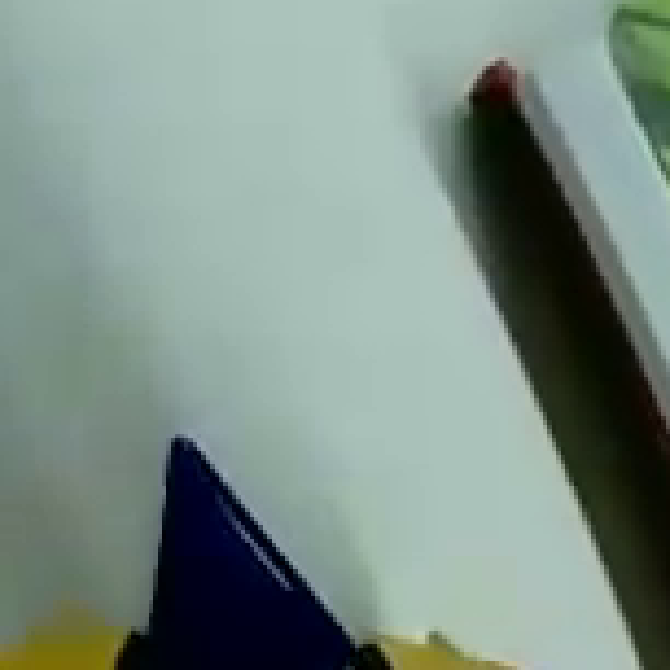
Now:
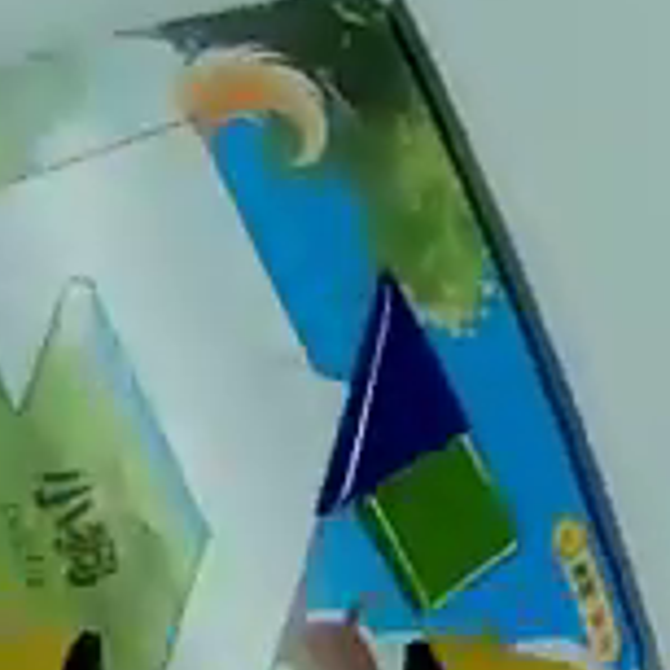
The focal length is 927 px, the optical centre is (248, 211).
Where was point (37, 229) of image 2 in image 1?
out of view
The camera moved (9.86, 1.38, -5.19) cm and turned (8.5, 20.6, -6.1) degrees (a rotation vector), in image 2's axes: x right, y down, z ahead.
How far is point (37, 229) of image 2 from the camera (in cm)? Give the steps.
In image 1: out of view, so can't triangulate
Estimated depth ≈ 19.0 cm
